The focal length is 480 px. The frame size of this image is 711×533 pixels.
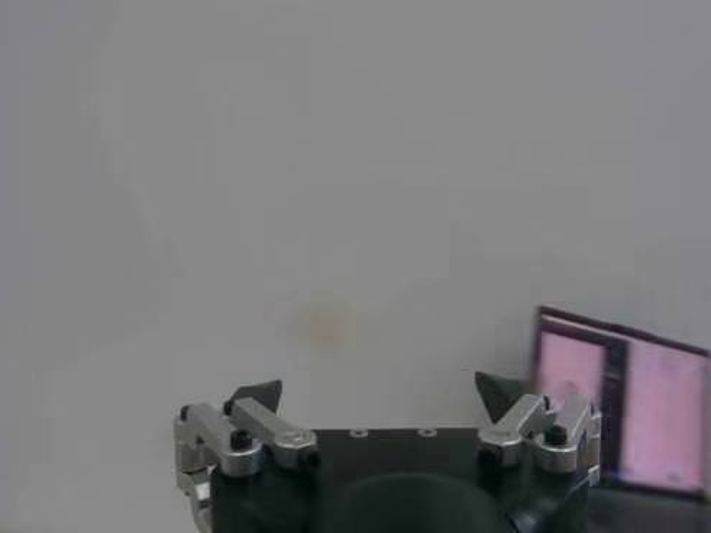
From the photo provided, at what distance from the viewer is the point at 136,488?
0.61 meters

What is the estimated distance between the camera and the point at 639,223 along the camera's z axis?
0.86 metres

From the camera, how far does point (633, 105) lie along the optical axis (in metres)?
0.89

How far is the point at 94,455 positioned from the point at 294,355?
28.3 centimetres

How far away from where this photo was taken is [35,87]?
0.62 meters

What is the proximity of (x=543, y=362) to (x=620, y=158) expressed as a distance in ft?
1.44

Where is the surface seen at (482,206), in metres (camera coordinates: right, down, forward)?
(0.210, -0.099, 0.787)

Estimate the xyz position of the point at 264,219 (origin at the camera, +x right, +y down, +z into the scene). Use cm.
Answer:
(-13.2, -6.8, 69.4)

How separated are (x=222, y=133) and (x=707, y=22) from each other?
97.9cm

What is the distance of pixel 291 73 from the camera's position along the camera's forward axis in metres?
0.72

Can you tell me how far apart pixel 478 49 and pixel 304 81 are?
1.021ft

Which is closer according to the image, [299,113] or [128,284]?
[128,284]

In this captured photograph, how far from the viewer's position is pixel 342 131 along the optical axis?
0.74 m

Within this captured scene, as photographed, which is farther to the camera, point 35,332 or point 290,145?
point 290,145

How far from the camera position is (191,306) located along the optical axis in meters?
0.66

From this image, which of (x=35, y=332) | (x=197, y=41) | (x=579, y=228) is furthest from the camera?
(x=579, y=228)

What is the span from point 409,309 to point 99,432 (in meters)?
0.46

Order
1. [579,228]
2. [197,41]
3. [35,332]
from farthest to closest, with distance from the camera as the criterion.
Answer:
[579,228], [197,41], [35,332]

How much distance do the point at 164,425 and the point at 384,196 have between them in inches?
17.81

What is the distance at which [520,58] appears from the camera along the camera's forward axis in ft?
2.73

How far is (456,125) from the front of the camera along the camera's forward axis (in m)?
0.79

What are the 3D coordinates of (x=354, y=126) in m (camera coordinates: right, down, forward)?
(-0.002, -0.216, 0.743)
